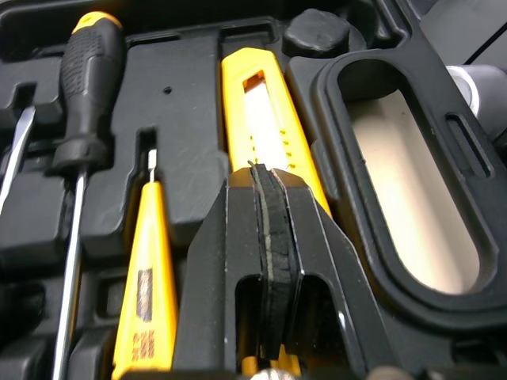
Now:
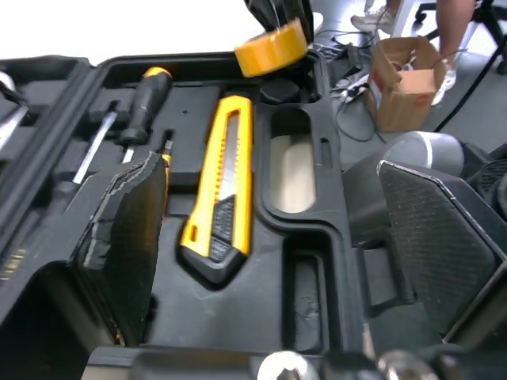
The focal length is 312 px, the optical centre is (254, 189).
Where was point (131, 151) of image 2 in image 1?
[82, 185]
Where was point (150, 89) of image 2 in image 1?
[89, 54]
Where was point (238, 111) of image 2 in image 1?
[259, 76]
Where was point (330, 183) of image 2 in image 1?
[505, 209]
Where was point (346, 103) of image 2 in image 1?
hidden
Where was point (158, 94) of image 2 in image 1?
[107, 63]
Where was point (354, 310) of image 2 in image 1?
out of view
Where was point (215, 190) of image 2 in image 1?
hidden
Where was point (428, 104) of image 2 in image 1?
hidden
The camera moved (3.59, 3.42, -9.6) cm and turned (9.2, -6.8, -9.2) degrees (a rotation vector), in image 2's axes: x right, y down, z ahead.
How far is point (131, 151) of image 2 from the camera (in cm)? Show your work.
Same point in image 1: (82, 185)
Lens distortion: small
Without the rotation = (82, 185) rotated by (-9.2, 6.8, 9.2) degrees = (126, 211)
Parallax in y = 211 - 151 = 60 px
Pixels from centre = 211 - 189 = 22 px
Depth = (focal length * move down - pixels from centre * move ahead) / parallax = (312 * 3.42 - 22 * (-9.6)) / 60 = (1067.04 - (-211.2)) / 60 = 1278.24 / 60 = 21.3 cm
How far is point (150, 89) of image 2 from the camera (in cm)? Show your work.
Same point in image 1: (89, 54)
Lens distortion: small
Without the rotation = (89, 54) rotated by (-9.2, 6.8, 9.2) degrees = (158, 96)
Parallax in x = 158 - 150 = 8 px, too small to triangulate
Depth by eye ≈ 23.9 cm
